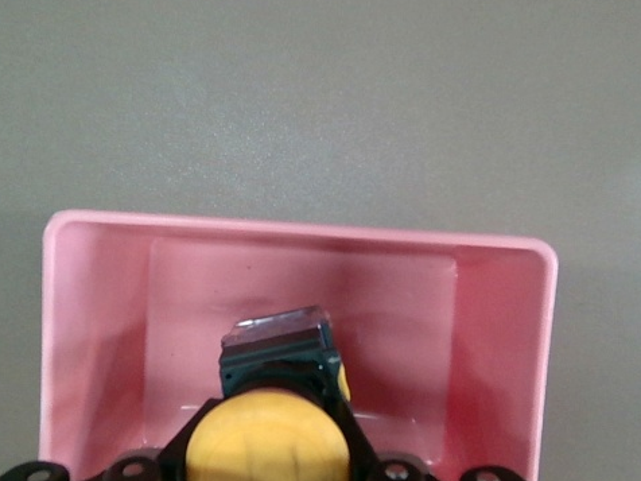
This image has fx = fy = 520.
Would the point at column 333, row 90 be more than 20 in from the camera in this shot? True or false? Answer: False.
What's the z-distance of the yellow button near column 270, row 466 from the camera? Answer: About 4.7 in.
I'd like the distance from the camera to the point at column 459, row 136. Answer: About 8.4 in.
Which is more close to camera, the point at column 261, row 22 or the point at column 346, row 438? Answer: The point at column 346, row 438.
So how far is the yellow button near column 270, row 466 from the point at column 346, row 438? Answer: About 1.0 in.
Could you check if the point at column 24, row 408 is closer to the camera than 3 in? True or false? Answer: False.
